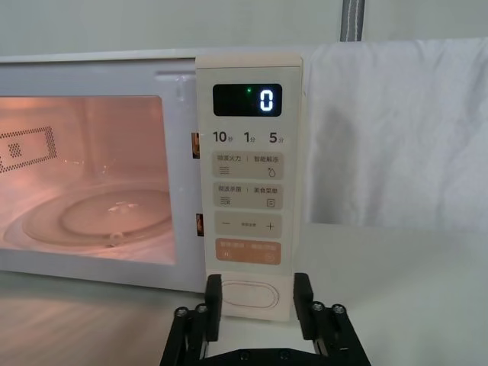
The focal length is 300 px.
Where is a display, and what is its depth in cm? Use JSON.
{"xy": [234, 99], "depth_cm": 22.8}
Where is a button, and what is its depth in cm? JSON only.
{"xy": [239, 224], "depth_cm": 26.1}
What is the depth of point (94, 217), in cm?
42.9
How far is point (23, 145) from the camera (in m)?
0.46
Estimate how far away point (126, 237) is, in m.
0.38
